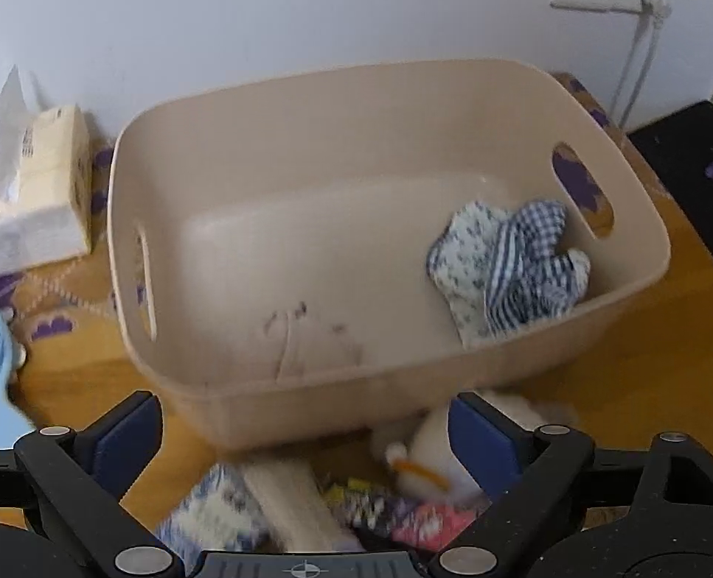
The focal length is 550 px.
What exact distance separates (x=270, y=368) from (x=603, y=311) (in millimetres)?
199

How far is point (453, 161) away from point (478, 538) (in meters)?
0.385

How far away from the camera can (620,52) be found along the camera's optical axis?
0.617 metres

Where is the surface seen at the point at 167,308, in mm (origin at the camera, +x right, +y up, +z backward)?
(-119, -13, -333)

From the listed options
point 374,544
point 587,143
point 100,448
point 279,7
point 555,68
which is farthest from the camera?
point 555,68

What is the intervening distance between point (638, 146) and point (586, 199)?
36.0cm

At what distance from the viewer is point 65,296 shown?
358 mm

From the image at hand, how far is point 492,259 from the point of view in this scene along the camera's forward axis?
0.332 m

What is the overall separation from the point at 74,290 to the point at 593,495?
0.369 m

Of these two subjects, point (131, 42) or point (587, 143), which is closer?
point (587, 143)

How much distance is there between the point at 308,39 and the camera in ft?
1.462

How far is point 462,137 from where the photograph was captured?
0.405 m

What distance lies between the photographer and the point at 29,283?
359mm

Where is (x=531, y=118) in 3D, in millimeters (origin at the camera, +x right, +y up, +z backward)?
(123, 116, -354)

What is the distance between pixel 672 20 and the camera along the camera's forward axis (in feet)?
1.941

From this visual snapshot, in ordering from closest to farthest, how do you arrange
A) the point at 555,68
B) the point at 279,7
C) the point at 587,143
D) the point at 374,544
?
the point at 374,544 → the point at 587,143 → the point at 279,7 → the point at 555,68

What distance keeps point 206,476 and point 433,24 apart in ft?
1.442

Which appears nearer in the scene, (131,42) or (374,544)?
(374,544)

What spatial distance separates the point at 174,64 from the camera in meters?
0.411

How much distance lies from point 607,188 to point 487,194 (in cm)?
12.1

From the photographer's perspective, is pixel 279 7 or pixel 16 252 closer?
pixel 16 252

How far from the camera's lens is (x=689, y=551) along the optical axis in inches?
2.27

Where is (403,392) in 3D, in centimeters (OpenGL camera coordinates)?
(2.4, -5.1, -26.7)
